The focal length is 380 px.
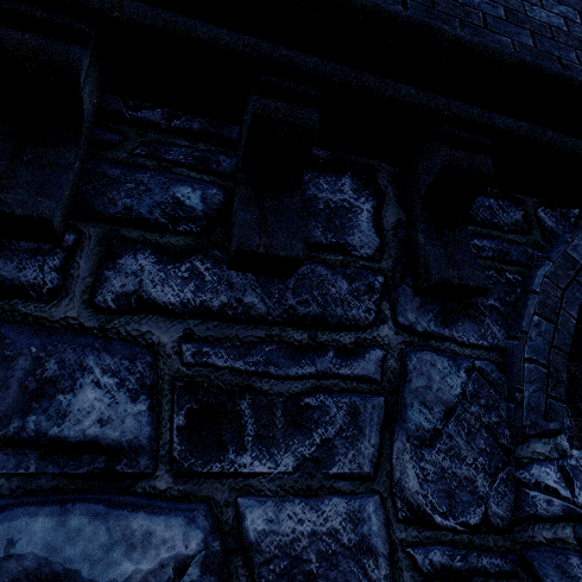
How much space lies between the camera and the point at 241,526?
147 cm

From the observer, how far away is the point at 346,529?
1585 millimetres

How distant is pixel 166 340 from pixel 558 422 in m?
2.00

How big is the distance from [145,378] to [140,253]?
0.53m

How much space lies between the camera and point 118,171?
172 centimetres

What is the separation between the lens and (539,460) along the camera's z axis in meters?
1.86

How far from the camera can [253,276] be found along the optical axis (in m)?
1.78

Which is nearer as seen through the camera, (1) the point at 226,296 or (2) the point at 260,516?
(2) the point at 260,516

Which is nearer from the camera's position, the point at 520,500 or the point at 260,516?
the point at 260,516

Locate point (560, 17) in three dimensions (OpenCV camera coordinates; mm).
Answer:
(1835, -1873, 2527)

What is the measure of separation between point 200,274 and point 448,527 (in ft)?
5.09

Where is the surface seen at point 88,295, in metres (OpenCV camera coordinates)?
(-0.82, 0.01, 1.53)

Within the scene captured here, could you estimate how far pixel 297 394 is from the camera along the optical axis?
5.52 ft

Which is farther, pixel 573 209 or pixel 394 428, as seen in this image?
pixel 573 209

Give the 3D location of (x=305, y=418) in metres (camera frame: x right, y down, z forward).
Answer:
(0.06, 0.54, 1.66)

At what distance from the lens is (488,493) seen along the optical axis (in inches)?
72.3

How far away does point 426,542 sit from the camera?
1.68m

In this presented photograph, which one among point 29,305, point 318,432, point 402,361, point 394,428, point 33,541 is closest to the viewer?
point 33,541

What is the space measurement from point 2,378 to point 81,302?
360 mm

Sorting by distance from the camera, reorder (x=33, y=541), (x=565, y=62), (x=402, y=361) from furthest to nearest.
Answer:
(x=565, y=62) → (x=402, y=361) → (x=33, y=541)

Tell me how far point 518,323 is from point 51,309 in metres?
2.31

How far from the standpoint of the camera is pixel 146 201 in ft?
5.64

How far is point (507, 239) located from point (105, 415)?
94.7 inches
